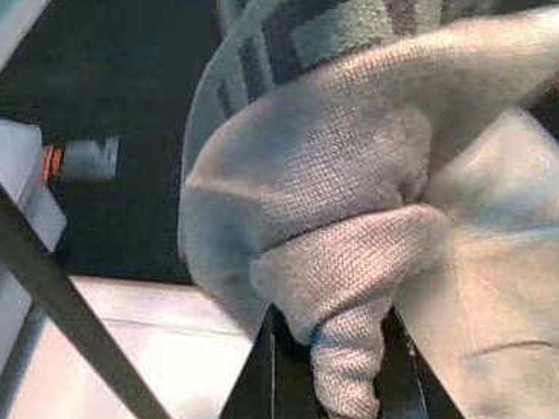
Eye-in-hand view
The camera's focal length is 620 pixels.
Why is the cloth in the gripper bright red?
The cloth isn't bright red; it is a pale grey colour.
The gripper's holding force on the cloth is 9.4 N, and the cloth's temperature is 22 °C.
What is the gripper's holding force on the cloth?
9.4 N
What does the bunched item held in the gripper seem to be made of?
Woven or knitted fabric
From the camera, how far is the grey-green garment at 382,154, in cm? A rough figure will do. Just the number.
7
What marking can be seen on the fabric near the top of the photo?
It has dark, blocky stripes on a grey-green background.
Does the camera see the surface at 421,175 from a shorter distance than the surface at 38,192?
yes
